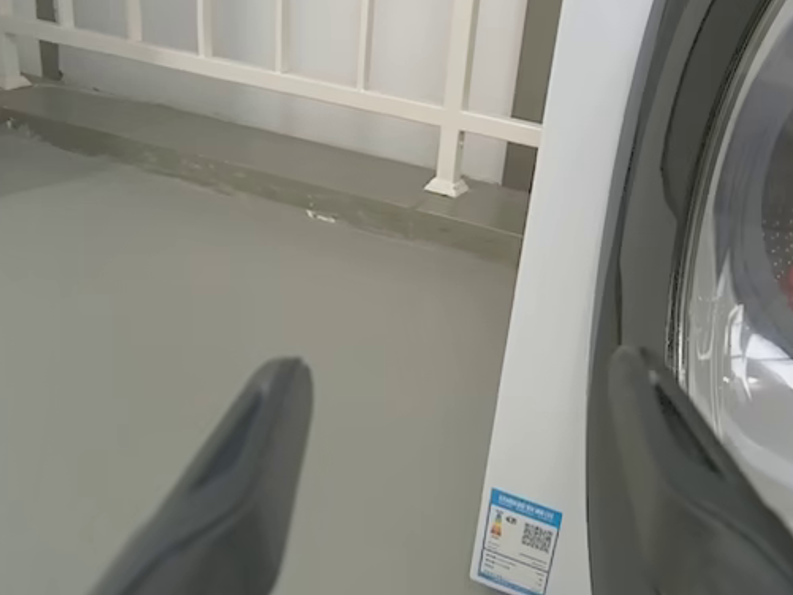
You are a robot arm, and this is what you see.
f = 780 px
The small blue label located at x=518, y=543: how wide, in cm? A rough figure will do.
6 cm
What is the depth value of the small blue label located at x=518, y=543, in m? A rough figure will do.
0.65 m
